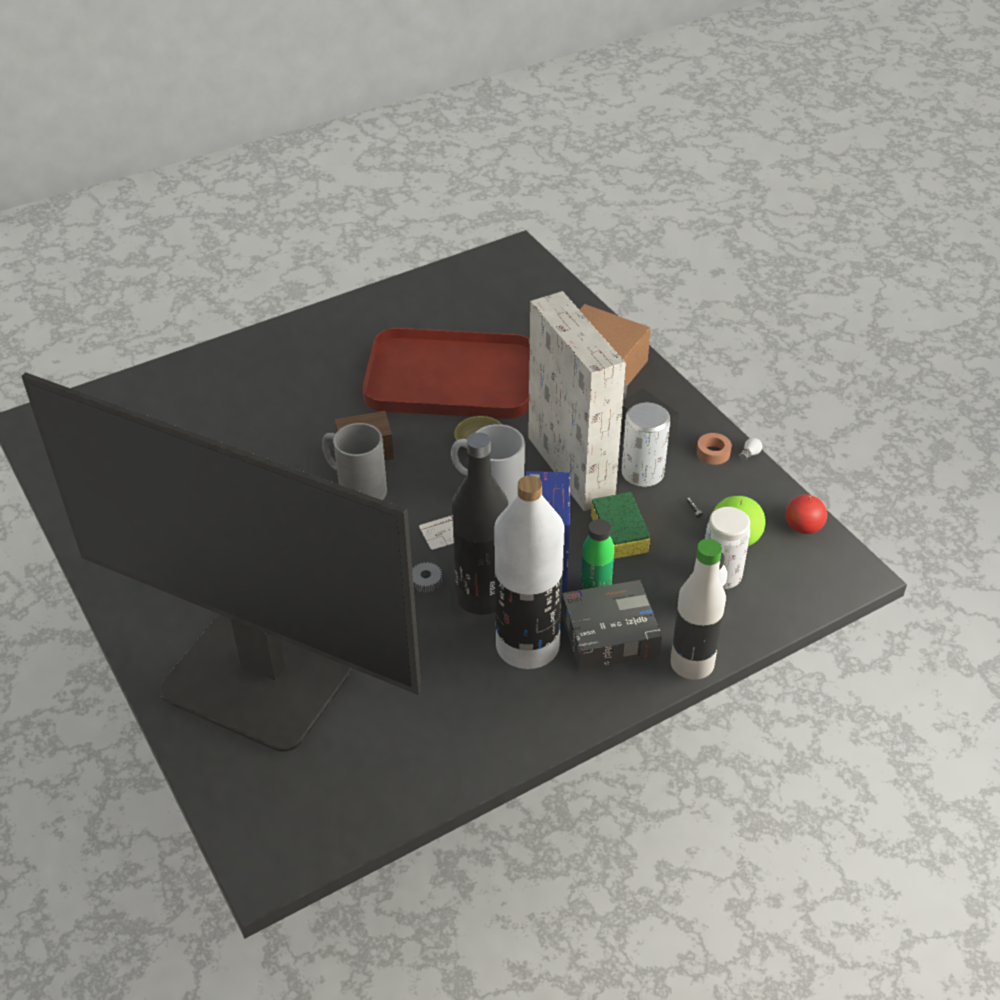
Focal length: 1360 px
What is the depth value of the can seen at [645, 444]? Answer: Maybe 204 centimetres.
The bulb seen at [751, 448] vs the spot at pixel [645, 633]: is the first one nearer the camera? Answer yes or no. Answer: No
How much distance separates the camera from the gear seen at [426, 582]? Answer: About 195 centimetres.
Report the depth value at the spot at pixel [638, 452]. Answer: The camera is 205 centimetres from the spot at pixel [638, 452].
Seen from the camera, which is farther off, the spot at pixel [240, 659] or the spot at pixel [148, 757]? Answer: The spot at pixel [148, 757] is more distant.
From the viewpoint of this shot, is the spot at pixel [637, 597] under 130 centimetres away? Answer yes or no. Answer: No
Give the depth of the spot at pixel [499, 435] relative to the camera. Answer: I'd say 206 centimetres.
